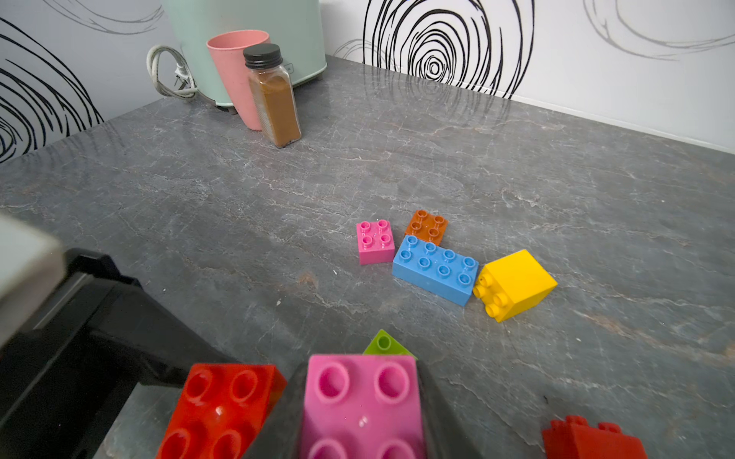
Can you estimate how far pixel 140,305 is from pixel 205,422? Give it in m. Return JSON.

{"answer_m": 0.056}

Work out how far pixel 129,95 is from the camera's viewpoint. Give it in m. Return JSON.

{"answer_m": 0.493}

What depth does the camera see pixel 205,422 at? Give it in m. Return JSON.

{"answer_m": 0.084}

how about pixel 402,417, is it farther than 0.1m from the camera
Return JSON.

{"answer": false}

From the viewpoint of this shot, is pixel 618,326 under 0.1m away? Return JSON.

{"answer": false}

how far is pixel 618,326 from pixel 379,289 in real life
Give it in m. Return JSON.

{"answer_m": 0.182}

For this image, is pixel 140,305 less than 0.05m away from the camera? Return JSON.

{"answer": false}

